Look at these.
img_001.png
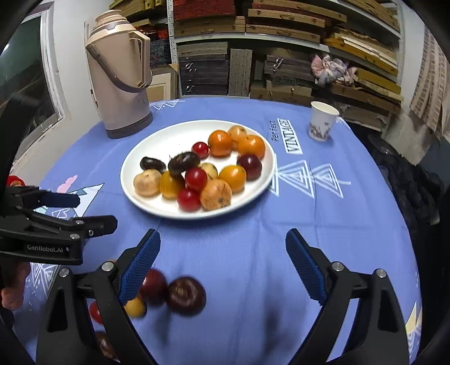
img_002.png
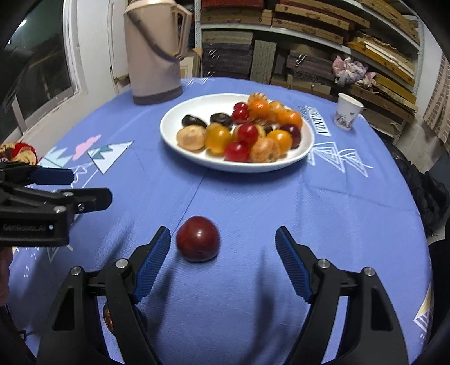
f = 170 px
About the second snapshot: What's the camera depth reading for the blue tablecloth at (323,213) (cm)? The blue tablecloth at (323,213) is at a depth of 18.9 cm.
